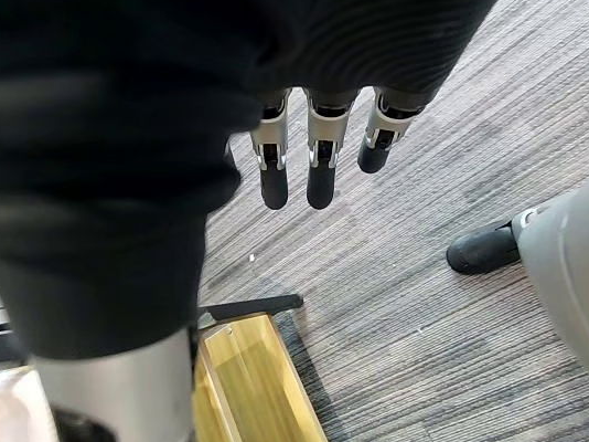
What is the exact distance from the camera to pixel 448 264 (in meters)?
0.56

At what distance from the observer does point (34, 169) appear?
4.3 centimetres

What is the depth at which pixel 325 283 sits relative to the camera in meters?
0.67

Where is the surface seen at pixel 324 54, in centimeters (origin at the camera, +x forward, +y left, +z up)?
(7.0, -0.6, 3.5)

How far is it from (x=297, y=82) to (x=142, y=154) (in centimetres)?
4.6

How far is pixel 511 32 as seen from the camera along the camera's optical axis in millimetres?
542

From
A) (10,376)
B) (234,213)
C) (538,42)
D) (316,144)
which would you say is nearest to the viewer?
(316,144)

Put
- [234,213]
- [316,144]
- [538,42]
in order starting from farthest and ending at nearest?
[234,213] > [538,42] > [316,144]

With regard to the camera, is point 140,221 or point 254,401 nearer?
point 140,221

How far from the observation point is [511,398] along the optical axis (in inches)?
19.65

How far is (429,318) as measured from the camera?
1.866 feet

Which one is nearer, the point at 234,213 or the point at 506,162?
the point at 506,162

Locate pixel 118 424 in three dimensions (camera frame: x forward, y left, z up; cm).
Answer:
(5.6, 2.9, -3.4)

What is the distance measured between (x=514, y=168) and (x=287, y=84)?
1.860 ft

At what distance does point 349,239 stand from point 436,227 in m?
0.16

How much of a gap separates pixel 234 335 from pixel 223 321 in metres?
0.15

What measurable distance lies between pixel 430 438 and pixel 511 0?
2.426 ft

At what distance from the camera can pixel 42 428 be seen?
261mm

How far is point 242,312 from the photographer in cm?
53.6

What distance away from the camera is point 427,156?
593 millimetres

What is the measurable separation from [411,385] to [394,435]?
0.317 ft

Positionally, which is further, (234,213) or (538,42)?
(234,213)

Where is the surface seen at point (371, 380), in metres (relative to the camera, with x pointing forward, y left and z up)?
(0.610, -0.140, -0.292)
